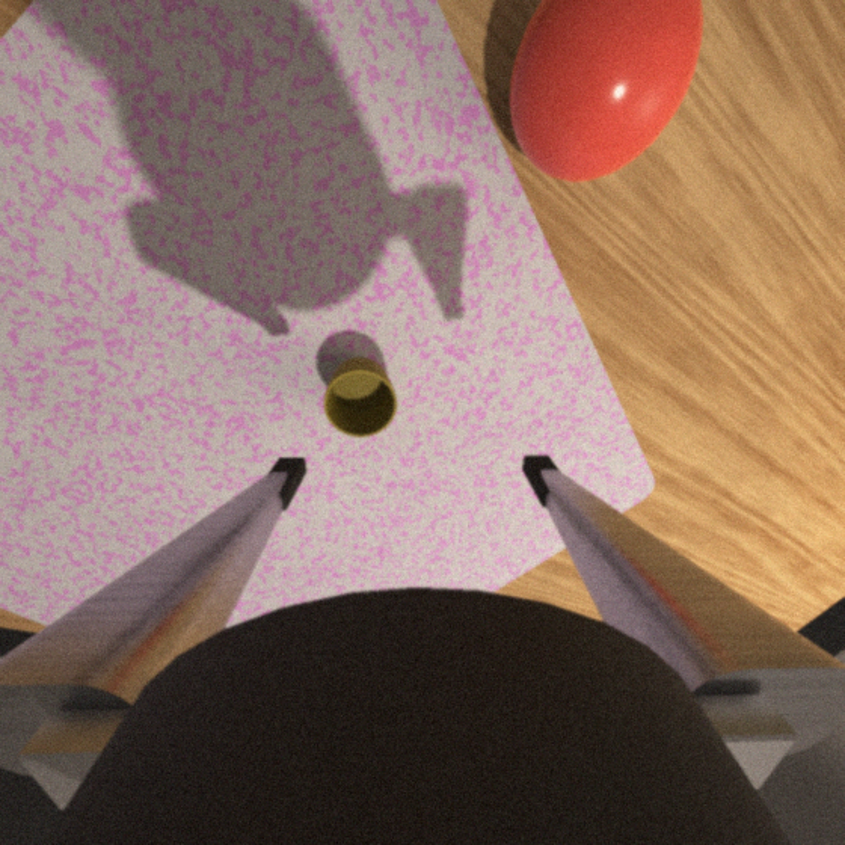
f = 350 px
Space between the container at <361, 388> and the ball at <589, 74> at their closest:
4.5 inches
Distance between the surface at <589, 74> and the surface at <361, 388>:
6.2 inches
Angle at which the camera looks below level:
62 deg
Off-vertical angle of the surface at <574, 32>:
41 deg
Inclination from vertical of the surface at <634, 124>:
53 deg
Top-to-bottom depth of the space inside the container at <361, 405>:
1.1 inches
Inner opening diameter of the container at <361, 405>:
1.4 inches
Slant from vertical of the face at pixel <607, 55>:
65 deg
